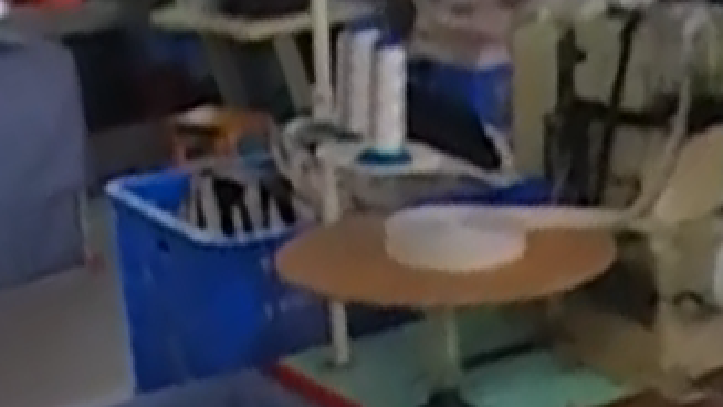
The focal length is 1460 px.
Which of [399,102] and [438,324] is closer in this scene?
[399,102]

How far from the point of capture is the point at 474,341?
1.639 metres

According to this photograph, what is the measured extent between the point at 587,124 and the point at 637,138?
0.059m

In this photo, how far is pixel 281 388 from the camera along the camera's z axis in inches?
64.55

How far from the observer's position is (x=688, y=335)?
1.562 m

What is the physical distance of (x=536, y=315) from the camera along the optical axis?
1.642 meters

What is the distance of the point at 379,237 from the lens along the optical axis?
1.456 meters

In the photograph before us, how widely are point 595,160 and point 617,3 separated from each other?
0.166m

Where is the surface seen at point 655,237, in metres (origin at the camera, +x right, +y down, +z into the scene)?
(0.308, 0.036, 1.541)

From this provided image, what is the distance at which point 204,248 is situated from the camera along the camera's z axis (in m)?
1.775

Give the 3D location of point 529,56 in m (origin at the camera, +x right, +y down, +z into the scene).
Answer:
(0.187, -0.163, 1.642)

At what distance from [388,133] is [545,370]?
38.0 centimetres

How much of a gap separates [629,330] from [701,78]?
0.939 feet

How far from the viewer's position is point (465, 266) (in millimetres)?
1434

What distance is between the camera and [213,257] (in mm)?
1798

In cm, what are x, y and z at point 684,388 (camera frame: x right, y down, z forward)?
(35.3, 20.2, 159.9)

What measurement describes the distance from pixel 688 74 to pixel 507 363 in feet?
1.232

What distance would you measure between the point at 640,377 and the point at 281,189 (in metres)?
0.621

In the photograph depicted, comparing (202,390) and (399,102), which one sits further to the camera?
(202,390)

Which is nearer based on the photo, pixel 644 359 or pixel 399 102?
pixel 399 102

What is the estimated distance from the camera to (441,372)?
1.540 metres
